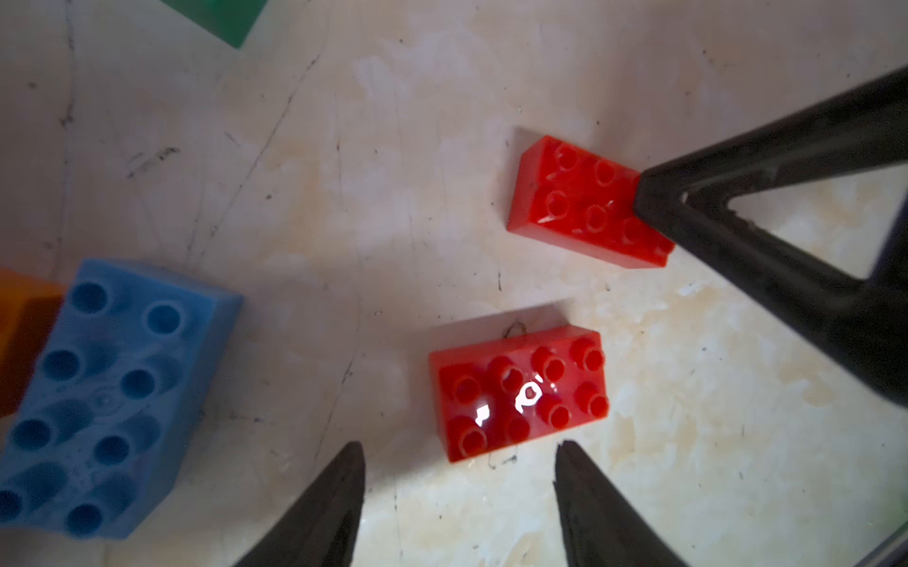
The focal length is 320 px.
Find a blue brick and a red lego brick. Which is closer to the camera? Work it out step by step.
Blue brick: pixel (127, 361), depth ≈ 8.0 cm
Red lego brick: pixel (518, 388), depth ≈ 10.8 cm
Depths: 8.0 < 10.8
Answer: blue brick
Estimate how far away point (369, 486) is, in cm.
11.5
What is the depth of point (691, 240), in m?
0.101
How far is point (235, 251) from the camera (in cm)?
10.3
